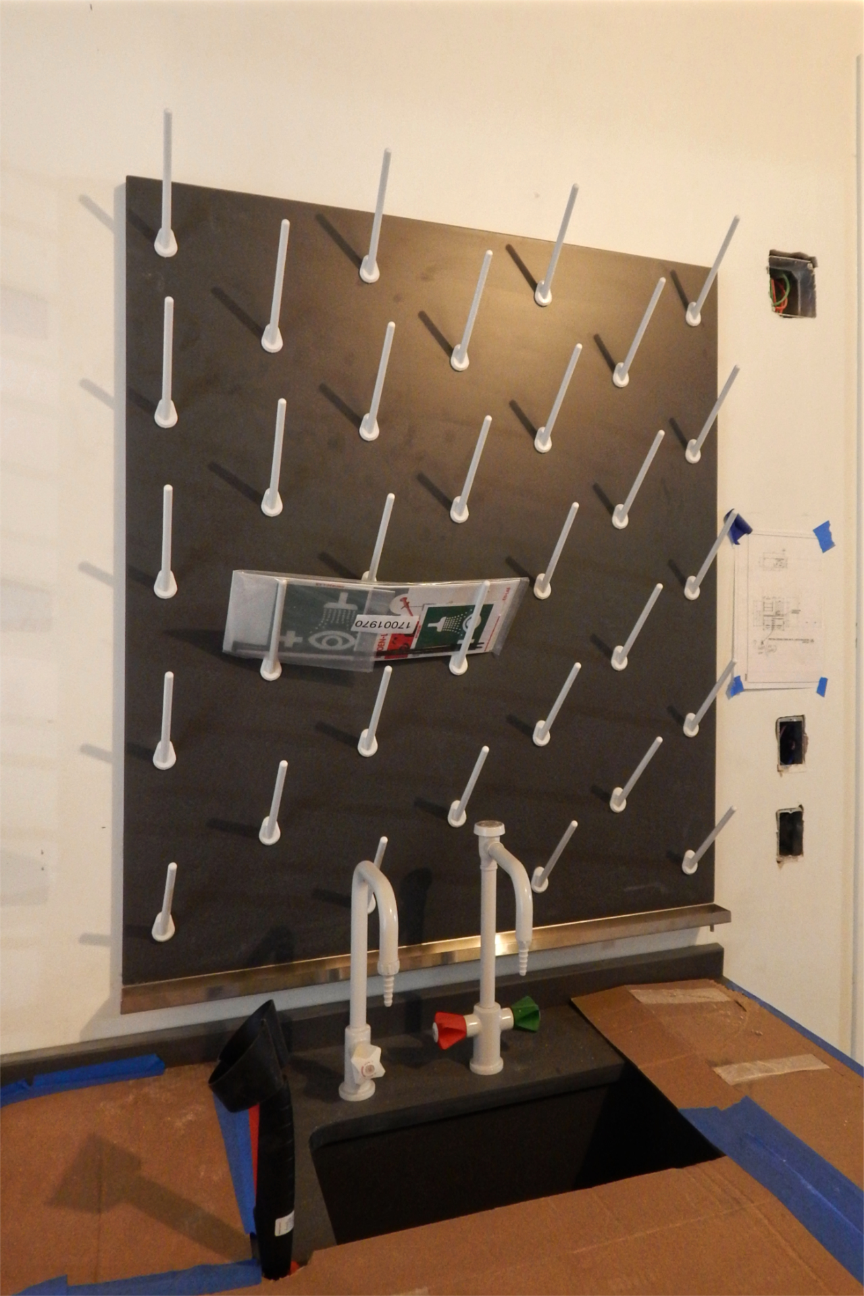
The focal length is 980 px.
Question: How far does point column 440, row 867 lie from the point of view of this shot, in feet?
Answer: 4.3 ft.

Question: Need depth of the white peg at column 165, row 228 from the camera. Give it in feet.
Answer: 3.8 ft.

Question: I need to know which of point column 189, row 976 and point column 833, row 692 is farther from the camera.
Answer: Point column 833, row 692.

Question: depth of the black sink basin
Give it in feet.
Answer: 4.1 ft.

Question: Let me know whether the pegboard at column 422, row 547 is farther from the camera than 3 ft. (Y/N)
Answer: Y.

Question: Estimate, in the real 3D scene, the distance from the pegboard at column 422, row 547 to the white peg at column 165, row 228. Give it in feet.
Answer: 1.6 ft.

